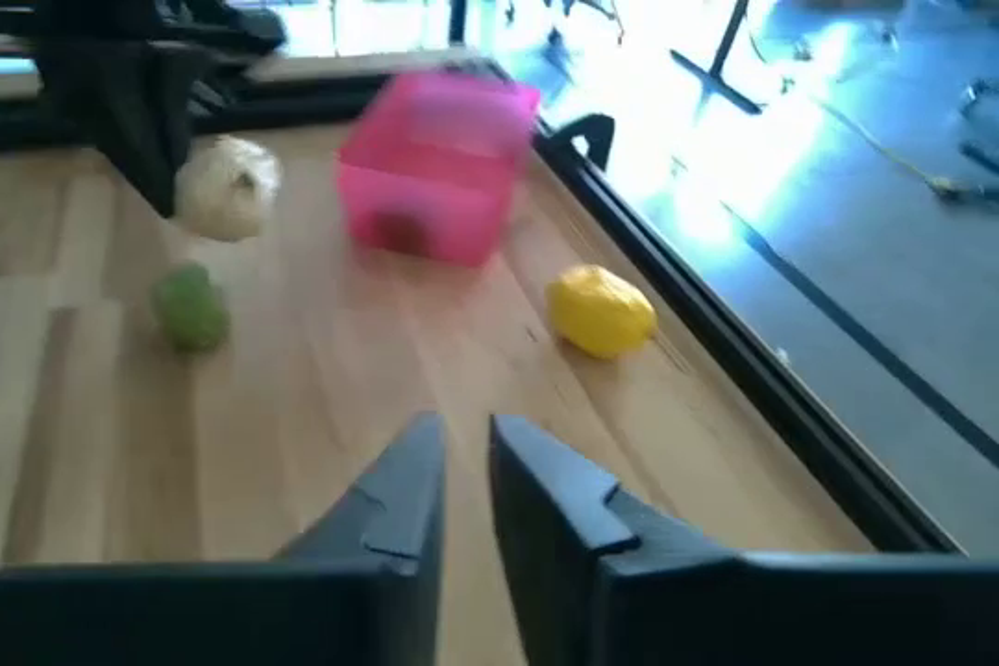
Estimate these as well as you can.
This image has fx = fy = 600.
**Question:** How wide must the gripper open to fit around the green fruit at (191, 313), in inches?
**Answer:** 1.5

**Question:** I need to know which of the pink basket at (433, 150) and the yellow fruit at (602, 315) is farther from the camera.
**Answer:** pink basket

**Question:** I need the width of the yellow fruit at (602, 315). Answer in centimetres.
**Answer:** 6.4

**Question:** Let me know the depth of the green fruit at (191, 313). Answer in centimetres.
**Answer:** 34.9

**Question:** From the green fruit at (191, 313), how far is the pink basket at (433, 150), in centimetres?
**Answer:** 28.9

